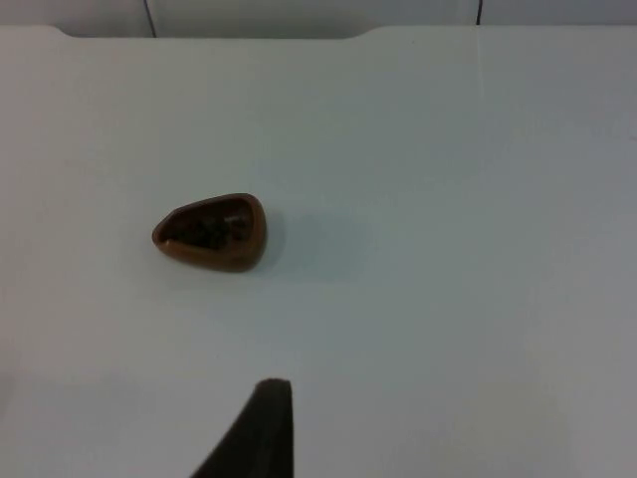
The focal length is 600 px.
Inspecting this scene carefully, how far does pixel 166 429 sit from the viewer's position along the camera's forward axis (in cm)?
41.1

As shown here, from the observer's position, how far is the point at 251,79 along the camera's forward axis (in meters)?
0.677

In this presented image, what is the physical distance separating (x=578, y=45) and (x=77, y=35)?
0.608 metres

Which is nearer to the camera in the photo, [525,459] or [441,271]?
[525,459]

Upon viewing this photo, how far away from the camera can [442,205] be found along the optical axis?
0.533 metres

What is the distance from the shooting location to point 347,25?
0.742 metres

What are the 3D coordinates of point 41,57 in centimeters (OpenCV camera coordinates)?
(-32.9, -23.8, 73.0)

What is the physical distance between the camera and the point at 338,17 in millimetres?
735

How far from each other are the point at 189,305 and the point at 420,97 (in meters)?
0.333

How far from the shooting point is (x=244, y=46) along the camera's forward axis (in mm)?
723

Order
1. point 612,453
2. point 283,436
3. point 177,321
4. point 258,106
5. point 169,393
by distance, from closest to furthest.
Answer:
1. point 283,436
2. point 612,453
3. point 169,393
4. point 177,321
5. point 258,106

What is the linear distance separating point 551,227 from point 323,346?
0.220 m

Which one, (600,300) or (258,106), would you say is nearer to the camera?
(600,300)

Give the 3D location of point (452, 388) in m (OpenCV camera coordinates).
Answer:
(0.093, 0.091, 0.418)

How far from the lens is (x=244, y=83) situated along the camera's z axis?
2.209 ft

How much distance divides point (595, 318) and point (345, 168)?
0.822 feet

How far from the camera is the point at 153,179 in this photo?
22.67 inches

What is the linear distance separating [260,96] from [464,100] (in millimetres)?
215

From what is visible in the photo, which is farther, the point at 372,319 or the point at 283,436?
the point at 372,319

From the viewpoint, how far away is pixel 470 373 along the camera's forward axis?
1.393 ft

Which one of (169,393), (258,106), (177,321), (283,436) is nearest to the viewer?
(283,436)

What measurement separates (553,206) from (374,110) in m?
0.208

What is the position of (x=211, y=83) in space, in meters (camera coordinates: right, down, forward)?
(-0.118, -0.193, 0.677)
